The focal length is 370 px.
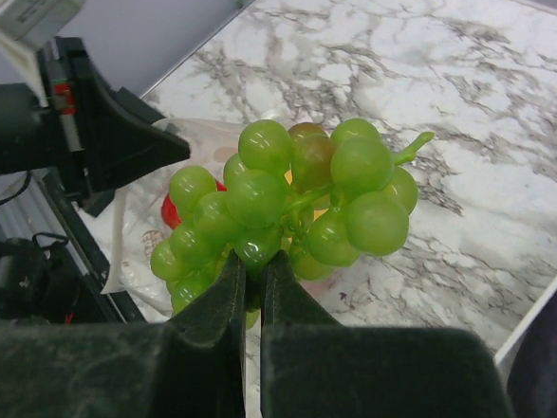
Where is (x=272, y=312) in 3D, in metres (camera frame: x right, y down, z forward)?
(-0.001, 0.023, 0.083)

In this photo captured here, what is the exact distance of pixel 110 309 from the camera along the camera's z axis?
0.520 meters

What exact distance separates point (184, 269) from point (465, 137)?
0.450 meters

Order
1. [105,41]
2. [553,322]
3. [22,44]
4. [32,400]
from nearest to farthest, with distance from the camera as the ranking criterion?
[32,400] < [22,44] < [553,322] < [105,41]

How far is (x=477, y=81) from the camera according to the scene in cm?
50.9

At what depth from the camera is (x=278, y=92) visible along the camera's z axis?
1.971 ft

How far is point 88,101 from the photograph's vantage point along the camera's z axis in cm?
23.3

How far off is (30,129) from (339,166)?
20.4 centimetres

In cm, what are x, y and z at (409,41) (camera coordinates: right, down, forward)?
(20.2, -26.0, 57.1)

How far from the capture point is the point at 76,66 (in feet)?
0.732

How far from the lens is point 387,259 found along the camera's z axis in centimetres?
44.3

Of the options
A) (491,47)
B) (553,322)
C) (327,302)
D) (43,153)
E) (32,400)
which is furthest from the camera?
(491,47)

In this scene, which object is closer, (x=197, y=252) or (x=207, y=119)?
(x=197, y=252)

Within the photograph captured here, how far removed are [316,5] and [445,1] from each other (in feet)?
0.707

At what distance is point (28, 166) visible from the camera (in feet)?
0.782

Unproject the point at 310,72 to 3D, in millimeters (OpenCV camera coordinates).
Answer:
(52, -220, 599)

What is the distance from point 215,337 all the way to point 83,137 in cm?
22.1

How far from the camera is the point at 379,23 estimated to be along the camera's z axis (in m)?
0.603

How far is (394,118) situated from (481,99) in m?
0.115

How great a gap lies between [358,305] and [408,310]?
0.182ft

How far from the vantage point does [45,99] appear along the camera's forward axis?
0.693ft

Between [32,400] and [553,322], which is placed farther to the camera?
[553,322]

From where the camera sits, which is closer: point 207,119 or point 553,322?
point 553,322
